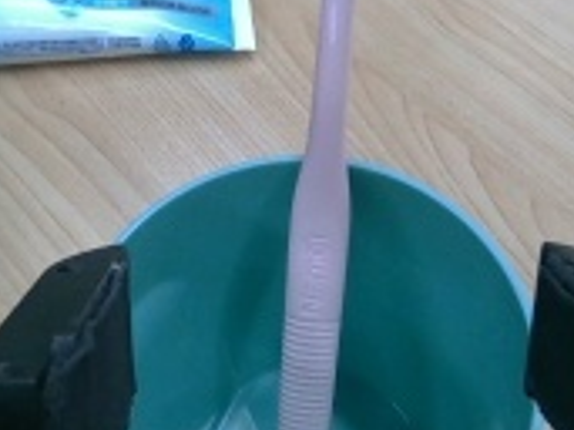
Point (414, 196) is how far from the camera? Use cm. 15.0 cm from the camera.
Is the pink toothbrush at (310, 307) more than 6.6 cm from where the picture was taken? yes
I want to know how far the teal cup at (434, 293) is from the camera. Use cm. 16.3 cm or so.
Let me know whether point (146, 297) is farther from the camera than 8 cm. yes
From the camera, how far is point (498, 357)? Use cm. Depth: 14.5 cm.
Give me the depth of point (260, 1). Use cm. That's 32.7 cm.
